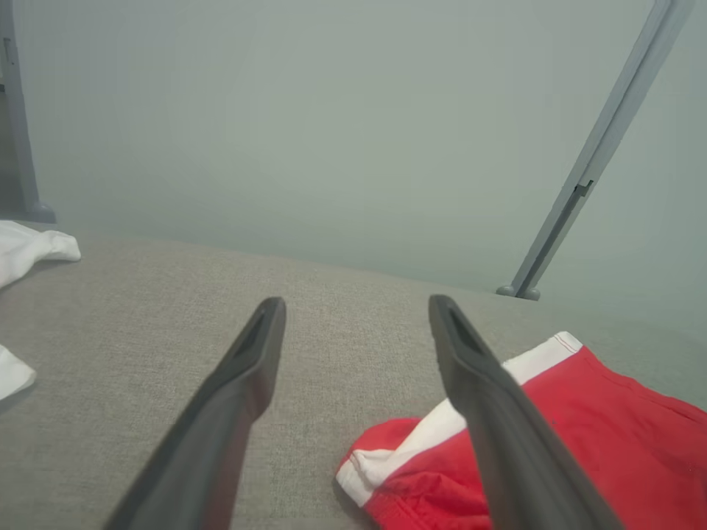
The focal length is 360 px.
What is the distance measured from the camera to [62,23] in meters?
0.520

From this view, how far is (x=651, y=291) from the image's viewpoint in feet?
2.781

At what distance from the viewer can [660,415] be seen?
0.282 meters

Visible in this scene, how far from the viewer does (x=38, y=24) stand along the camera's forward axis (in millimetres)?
517

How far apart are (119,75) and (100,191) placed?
20.2cm

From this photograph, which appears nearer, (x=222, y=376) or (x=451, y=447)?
(x=222, y=376)

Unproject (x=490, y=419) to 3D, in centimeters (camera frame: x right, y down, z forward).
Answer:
(2.5, 2.9, 6.4)

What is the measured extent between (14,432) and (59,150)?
60.0cm

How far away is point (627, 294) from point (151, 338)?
100.0cm

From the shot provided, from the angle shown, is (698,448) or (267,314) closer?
(267,314)

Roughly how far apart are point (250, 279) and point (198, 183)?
37.1 centimetres

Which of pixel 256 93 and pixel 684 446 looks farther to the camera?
pixel 256 93

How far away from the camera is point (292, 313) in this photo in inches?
12.46

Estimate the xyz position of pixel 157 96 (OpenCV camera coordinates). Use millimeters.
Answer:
(-306, -265, 576)

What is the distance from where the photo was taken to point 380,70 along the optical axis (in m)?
0.582

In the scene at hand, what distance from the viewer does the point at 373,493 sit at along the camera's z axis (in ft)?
0.565

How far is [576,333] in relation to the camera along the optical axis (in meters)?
0.413
